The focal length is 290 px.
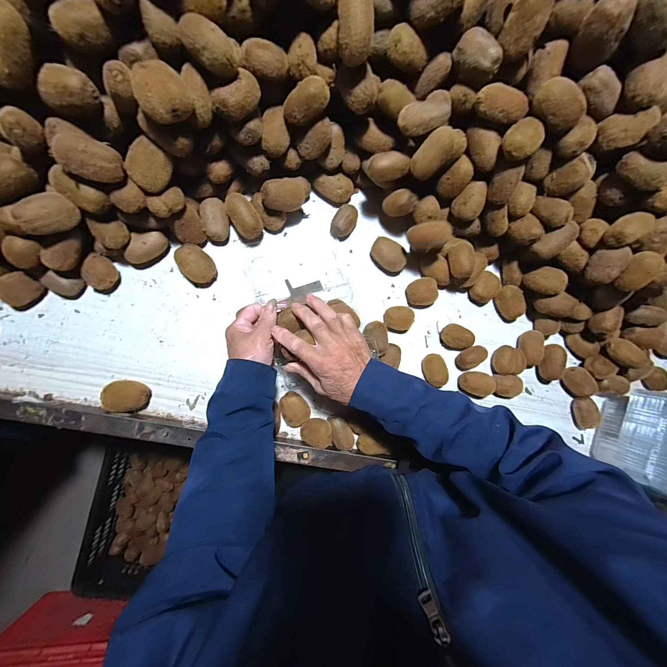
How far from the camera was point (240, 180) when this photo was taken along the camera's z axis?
0.487m

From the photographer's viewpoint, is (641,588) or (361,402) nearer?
(641,588)

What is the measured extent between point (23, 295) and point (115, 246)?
165 millimetres

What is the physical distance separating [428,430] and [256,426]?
0.701 ft

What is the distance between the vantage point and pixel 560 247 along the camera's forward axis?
480mm

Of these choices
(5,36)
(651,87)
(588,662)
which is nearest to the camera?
(588,662)

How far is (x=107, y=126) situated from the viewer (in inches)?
14.55

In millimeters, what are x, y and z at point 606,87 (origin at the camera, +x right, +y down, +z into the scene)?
(362, -326, 379)

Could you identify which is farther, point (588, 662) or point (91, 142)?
point (91, 142)

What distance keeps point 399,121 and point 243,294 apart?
359 millimetres

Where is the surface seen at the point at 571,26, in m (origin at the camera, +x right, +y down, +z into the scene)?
(0.301, -0.388, 0.361)

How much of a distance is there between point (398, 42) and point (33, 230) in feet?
1.745

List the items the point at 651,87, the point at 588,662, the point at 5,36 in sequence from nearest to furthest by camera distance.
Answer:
the point at 588,662 < the point at 5,36 < the point at 651,87

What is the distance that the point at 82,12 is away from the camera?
0.302 metres

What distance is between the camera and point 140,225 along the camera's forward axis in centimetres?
44.7

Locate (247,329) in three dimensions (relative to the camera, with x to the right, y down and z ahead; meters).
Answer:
(-0.121, -0.006, 0.400)

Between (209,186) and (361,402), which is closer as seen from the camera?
(361,402)

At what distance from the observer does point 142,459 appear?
1.068 meters

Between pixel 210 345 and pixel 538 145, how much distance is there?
1.935 ft

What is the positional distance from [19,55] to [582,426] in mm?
1018

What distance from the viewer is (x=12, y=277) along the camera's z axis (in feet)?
1.429

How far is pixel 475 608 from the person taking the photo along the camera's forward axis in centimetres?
18.4

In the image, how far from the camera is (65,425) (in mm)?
431
